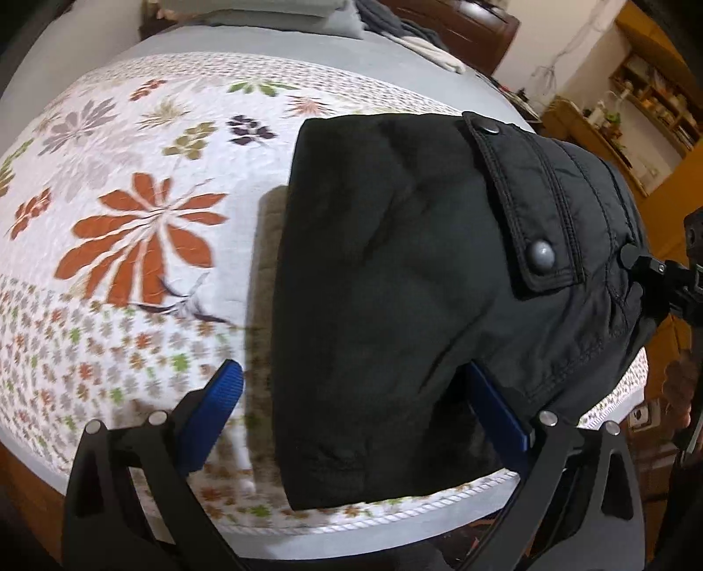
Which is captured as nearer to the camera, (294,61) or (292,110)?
(292,110)

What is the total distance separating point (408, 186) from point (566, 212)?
0.10m

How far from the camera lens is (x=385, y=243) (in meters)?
0.13

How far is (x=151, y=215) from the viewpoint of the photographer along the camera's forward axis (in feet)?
0.63

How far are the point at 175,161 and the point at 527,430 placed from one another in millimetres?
358

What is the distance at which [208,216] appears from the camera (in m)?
0.22

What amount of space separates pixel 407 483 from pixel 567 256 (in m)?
0.15

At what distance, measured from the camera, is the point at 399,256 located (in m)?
0.12

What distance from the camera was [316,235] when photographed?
13.9 centimetres

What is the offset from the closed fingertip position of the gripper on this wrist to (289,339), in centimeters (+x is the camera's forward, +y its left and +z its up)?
(0.0, 3.2, 1.0)

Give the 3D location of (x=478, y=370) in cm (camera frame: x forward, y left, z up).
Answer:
(10.0, -5.1, -3.3)

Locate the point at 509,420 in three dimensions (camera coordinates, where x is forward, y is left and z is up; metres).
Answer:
(0.070, -0.050, -0.042)

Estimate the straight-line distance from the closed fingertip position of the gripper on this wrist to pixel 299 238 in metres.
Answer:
0.07

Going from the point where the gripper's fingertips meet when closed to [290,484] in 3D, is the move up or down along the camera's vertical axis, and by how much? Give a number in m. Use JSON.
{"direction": "down", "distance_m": 0.068}

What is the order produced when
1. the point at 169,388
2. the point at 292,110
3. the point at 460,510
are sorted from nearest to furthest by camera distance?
1. the point at 169,388
2. the point at 460,510
3. the point at 292,110

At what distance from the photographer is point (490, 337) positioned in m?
0.12

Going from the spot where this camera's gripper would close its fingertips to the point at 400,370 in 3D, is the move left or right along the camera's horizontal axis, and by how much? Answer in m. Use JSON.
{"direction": "right", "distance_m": 0.021}

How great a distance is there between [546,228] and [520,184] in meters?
0.03

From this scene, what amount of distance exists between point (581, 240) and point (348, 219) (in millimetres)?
136

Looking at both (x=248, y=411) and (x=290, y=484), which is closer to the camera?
(x=290, y=484)

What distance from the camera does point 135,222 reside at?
7.15 inches

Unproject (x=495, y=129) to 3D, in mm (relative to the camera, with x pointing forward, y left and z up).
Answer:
(126, -85, 97)

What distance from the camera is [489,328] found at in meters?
0.12

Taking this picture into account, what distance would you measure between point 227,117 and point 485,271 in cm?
38.4

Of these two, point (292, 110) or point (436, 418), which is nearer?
point (436, 418)

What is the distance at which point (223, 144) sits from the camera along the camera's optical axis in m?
0.27

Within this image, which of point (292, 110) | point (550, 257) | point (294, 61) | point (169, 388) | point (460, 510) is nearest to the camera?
point (550, 257)
